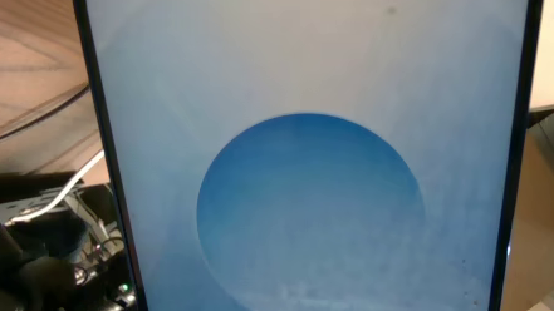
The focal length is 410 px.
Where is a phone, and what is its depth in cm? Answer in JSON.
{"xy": [313, 99], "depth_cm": 7.4}
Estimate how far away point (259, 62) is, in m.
0.072
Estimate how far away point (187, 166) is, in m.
0.078
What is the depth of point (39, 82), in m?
0.347
